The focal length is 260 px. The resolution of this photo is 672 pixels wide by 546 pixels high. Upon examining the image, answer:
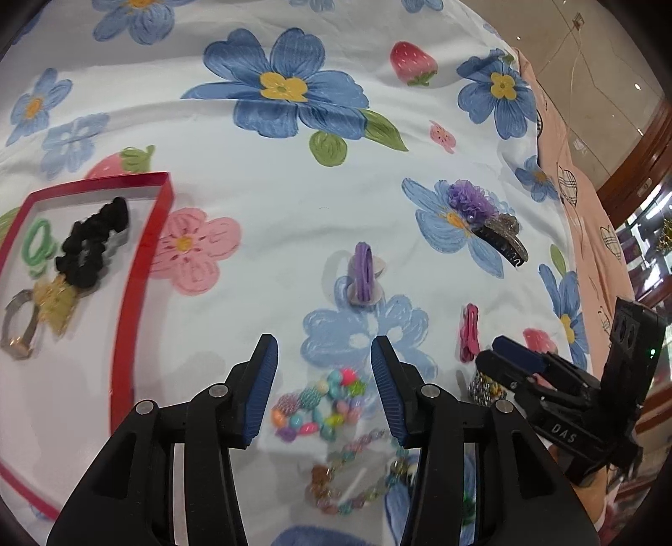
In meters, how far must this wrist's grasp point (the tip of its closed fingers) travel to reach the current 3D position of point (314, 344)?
0.05

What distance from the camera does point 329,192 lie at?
0.801 feet

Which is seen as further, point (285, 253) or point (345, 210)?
point (345, 210)

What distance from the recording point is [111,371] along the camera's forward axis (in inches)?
3.87

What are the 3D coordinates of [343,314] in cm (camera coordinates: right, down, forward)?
(1.4, 2.8, 19.0)

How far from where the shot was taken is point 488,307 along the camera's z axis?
23.9cm

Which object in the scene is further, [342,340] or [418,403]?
[342,340]

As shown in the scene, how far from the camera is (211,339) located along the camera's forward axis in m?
0.15

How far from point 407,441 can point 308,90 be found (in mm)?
430

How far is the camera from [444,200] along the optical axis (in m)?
0.32

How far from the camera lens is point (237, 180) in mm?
220

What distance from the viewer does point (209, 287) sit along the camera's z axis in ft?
0.56

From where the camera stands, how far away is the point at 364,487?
0.407 feet

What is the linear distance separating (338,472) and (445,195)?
0.35m

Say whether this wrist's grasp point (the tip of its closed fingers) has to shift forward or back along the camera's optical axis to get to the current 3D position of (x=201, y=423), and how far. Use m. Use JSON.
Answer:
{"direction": "back", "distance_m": 0.071}

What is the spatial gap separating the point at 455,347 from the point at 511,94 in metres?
0.63

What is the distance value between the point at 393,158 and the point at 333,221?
0.17m

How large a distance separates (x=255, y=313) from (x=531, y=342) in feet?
1.00

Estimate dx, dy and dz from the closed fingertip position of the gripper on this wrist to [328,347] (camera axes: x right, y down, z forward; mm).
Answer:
(4, 15, 45)

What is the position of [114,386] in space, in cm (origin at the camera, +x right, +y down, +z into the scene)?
(-11.5, 6.1, 9.8)

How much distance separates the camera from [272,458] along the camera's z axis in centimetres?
12.7

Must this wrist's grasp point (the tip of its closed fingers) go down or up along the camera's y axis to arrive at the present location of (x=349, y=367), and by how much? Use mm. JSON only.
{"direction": "down", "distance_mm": 29}

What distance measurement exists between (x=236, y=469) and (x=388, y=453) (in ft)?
0.33

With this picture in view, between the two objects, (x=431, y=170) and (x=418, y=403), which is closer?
(x=418, y=403)

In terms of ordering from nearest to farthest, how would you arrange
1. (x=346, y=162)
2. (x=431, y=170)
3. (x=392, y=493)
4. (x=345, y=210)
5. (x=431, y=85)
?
(x=392, y=493)
(x=345, y=210)
(x=346, y=162)
(x=431, y=170)
(x=431, y=85)

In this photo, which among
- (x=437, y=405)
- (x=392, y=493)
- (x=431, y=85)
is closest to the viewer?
(x=437, y=405)

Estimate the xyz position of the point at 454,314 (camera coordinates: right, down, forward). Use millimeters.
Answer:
(123, 36, 221)
